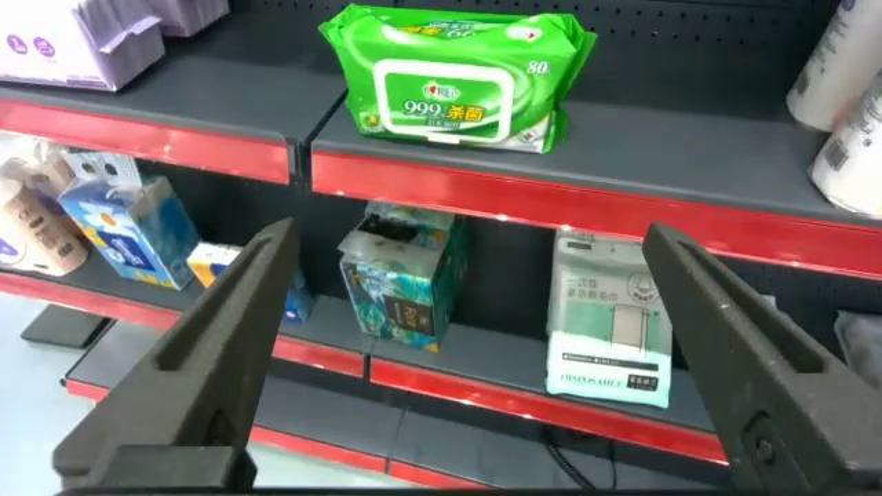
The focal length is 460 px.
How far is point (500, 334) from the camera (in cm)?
74.0
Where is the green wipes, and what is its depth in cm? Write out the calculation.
Position in the image: (456, 76)
Opposite edges: (343, 74), (573, 84)
Apparent size = sqrt((573 - 343)**2 + (84 - 74)**2) = 230 px
Physical size ~ 18.8 cm
Distance = focal length * physical size / apparent size = 460 * 18.8 / 230 = 37.6 cm
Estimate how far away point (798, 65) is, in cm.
51.5
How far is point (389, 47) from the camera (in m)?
0.35
